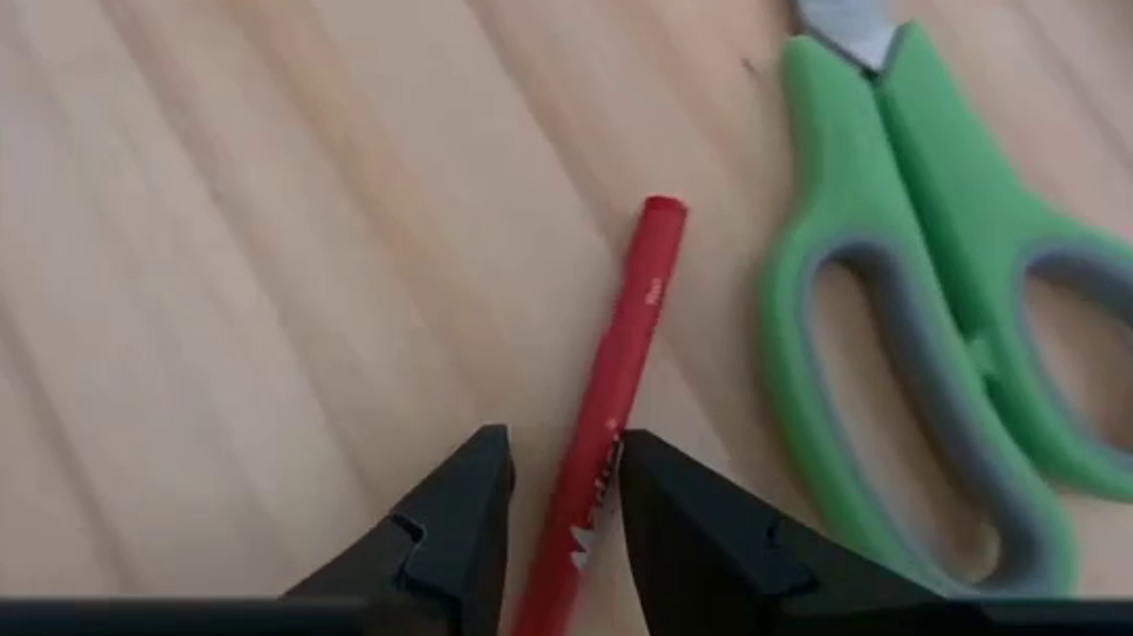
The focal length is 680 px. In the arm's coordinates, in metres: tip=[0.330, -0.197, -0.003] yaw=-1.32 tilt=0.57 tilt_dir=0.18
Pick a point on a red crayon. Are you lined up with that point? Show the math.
Red crayon: pixel (614, 411)
Where the gripper would land: (571, 456)
Gap right in the picture: about 0.007 m
Gap up in the picture: about 0.007 m
Picture right, in the arm's axes = (cos(yaw), sin(yaw)) = (cos(-1.32), sin(-1.32)) = (0.248, -0.969)
Picture up, in the arm's axes = (-sin(yaw), cos(yaw)) = (0.969, 0.248)
Move = gap right * picture right + gap up * picture up = 0.007 * (0.248, -0.969) + 0.007 * (0.969, 0.248) = (0.009, -0.005) m
New position = tip + move = (0.330, -0.197) + (0.009, -0.005) = (0.339, -0.202) m
Distance to move = sqrt(0.009^2 + (-0.005)^2) = 0.010 m
Lined up (within 0.02 m)? 0.010 < 0.02, so yes
